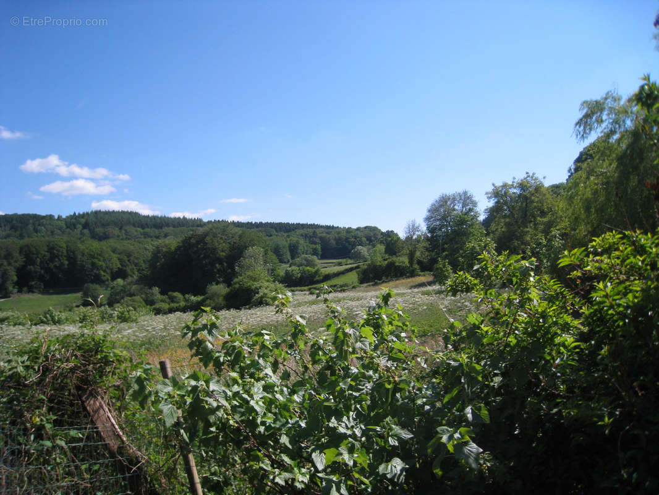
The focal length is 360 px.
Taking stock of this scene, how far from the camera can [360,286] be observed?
41.2 metres

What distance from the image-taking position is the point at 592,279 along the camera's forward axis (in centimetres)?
237

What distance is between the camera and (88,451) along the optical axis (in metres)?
3.38

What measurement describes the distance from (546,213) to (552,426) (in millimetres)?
43369

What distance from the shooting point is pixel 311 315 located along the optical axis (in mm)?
17266

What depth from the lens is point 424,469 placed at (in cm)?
212

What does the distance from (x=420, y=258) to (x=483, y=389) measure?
45.2 meters

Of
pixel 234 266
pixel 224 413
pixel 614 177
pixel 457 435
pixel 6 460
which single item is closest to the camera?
pixel 457 435

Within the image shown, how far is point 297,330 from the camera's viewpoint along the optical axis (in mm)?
2893

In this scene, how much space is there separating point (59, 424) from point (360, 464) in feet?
10.9

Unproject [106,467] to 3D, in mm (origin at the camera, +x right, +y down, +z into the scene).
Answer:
(-2090, 2061, 3340)

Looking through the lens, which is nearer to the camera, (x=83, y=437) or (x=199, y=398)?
(x=199, y=398)

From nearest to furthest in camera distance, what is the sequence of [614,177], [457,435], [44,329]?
[457,435] < [44,329] < [614,177]

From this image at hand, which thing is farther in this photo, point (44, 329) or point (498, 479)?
point (44, 329)

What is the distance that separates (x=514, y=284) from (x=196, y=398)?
7.23 ft

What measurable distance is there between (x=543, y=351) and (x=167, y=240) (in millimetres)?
81194

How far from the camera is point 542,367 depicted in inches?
81.5

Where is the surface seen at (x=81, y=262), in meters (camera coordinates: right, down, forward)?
(-44.93, 2.64, 64.62)

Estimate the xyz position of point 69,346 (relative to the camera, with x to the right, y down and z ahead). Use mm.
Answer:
(-2679, 1022, 3670)

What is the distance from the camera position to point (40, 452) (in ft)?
10.9

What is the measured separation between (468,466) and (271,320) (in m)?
13.4

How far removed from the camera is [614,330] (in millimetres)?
1826

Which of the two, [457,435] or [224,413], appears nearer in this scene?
[457,435]
